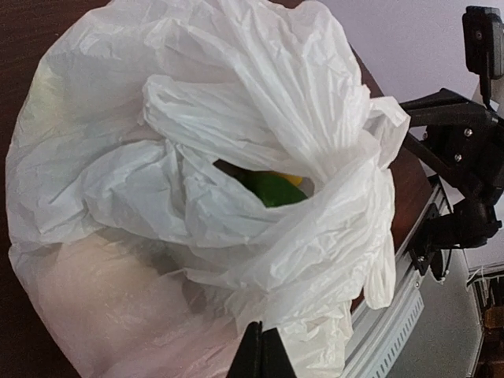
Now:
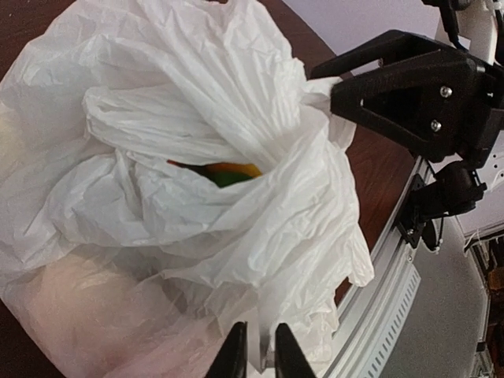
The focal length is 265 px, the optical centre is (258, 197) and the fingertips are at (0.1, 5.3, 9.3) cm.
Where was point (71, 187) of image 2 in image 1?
[114, 167]
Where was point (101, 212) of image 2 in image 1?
[144, 199]
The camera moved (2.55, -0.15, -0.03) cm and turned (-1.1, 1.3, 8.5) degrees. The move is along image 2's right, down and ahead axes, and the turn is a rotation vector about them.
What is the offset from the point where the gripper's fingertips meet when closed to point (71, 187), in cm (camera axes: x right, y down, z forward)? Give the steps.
Same point in image 1: (114, 167)
Lens distortion: too large to triangulate
Estimated depth ≈ 12.3 cm
Right of the camera ≈ -10.5 cm
Down from the camera ≈ -0.5 cm
Offset = (right, down, depth) − fingertips = (-10.5, -0.5, 12.3) − (0.1, 5.3, 9.3) = (-10.6, -5.8, 3.0) cm
Between the fingers? no
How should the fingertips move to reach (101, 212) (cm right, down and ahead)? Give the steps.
Same point in image 1: (144, 199)
Lens distortion: too large to triangulate
Estimated depth ≈ 12.3 cm
Right of the camera ≈ -8.3 cm
Down from the camera ≈ 0.8 cm
Offset = (right, down, depth) − fingertips = (-8.3, 0.8, 12.3) − (0.1, 5.3, 9.3) = (-8.4, -4.5, 3.0) cm
Between the fingers? no
